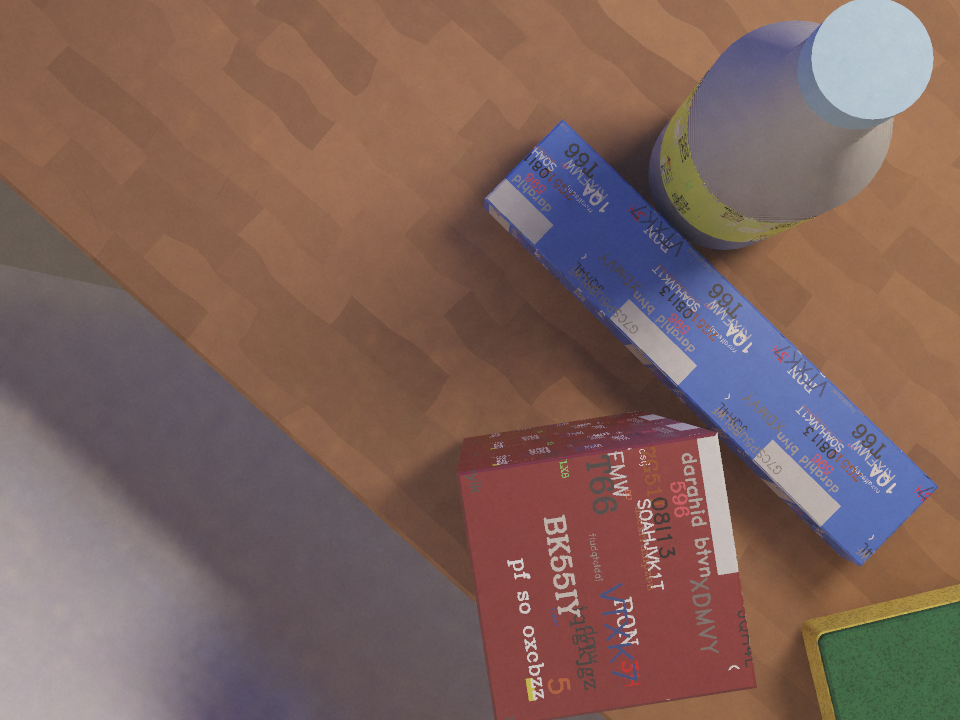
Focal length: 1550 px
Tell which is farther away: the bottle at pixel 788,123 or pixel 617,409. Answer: It's pixel 617,409.
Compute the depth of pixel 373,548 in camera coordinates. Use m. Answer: Looks like 1.182 metres.
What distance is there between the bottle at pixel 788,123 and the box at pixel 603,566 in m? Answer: Around 0.131 metres, point to point.
